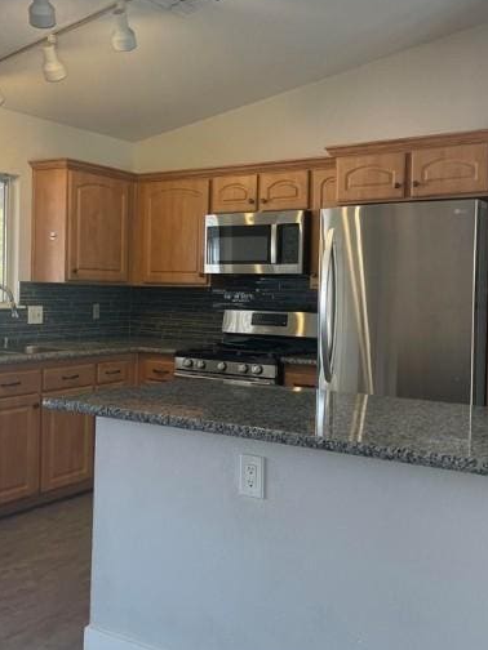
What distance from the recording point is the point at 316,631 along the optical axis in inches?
80.4

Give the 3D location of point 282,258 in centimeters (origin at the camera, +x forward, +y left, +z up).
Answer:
(450, -23, 41)

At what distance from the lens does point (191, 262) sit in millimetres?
4993

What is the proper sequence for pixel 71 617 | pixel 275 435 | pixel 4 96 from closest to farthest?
pixel 275 435
pixel 71 617
pixel 4 96

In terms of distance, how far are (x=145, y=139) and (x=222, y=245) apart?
49.5 inches

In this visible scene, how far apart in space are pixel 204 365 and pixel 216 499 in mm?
2365

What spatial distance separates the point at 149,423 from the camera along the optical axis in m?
2.20

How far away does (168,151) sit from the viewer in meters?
5.32

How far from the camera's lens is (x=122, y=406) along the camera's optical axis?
222 centimetres

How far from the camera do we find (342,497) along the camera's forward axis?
200cm

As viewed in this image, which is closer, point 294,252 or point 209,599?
point 209,599

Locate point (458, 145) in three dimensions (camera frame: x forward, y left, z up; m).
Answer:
(3.72, -1.08, 0.91)

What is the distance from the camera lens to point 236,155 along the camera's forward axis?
504 cm

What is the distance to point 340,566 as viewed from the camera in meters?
2.01

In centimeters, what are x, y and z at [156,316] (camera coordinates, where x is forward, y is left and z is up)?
(552, 66, 6)

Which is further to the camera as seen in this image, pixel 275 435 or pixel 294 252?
pixel 294 252

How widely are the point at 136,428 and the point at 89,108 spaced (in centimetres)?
297

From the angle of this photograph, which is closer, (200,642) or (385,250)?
(200,642)

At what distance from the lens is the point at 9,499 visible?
3934 millimetres

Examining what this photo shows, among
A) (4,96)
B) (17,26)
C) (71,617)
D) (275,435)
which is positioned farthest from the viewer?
(4,96)

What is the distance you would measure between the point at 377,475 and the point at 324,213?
220 centimetres

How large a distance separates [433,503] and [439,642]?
1.13 feet

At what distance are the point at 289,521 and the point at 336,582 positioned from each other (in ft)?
0.66
